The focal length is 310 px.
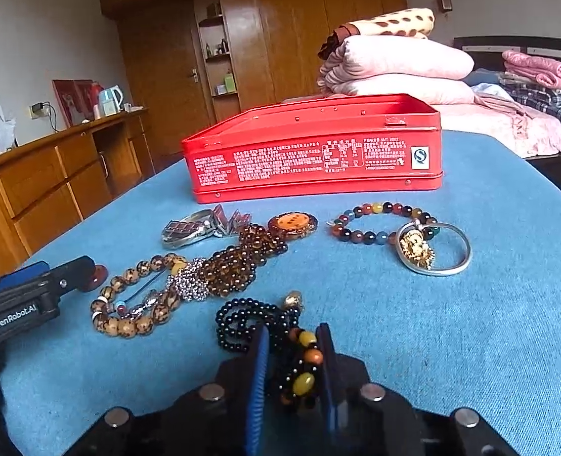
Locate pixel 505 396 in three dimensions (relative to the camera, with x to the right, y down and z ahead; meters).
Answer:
(0.082, 0.059, 0.078)

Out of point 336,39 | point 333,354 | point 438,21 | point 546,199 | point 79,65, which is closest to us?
point 333,354

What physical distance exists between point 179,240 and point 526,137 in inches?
57.74

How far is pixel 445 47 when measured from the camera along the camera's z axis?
1095 mm

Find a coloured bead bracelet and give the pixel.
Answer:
(380,223)

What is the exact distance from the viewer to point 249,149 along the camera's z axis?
0.894 feet

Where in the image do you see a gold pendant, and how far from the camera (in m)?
(415, 247), 0.166 m

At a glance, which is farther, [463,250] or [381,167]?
[381,167]

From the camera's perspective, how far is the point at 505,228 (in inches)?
6.87

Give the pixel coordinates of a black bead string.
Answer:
(241, 322)

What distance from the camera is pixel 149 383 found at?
0.387 ft

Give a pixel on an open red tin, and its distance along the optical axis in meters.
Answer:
(316,155), 0.261 meters

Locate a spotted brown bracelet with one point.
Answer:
(134, 296)

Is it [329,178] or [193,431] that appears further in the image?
[329,178]

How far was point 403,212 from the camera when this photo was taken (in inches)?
8.37

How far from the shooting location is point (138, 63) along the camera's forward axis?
3.28 m

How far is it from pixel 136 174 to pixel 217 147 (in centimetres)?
181.3

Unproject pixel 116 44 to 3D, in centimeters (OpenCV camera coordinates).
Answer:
(-203.4, -233.3, 299.4)

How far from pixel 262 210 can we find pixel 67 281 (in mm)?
166

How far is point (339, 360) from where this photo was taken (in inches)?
3.58

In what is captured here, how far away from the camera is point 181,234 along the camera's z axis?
0.24m

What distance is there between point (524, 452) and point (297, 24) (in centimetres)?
377.5
